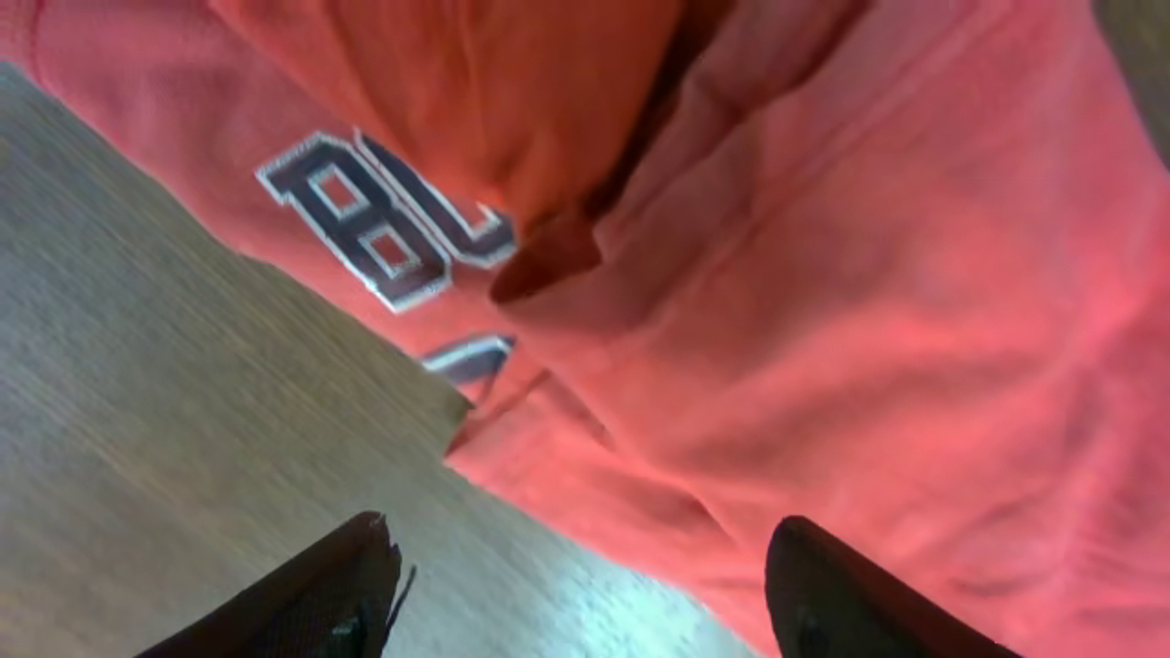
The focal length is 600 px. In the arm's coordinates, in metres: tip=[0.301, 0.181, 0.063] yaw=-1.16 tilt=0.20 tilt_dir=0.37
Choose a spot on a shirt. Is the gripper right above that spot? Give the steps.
Shirt: at (823, 275)
Where the gripper would land: (578, 429)
Error right in the picture ≈ 0.048 m
Error up in the picture ≈ 0.039 m
Picture right, in the arm's axes = (cos(yaw), sin(yaw)) = (cos(-1.16), sin(-1.16)) = (0.399, -0.917)
Picture up, in the arm's axes = (-sin(yaw), cos(yaw)) = (0.917, 0.399)
Move = error right × picture right + error up × picture up = 0.048 × (0.399, -0.917) + 0.039 × (0.917, 0.399) = (0.055, -0.028) m
New position = tip + move = (0.301, 0.181) + (0.055, -0.028) = (0.356, 0.153) m
Length of the move = √(0.055² + (-0.028)²) = 0.062 m
Lined up (within 0.02 m)? 0.062 ≥ 0.02, so no
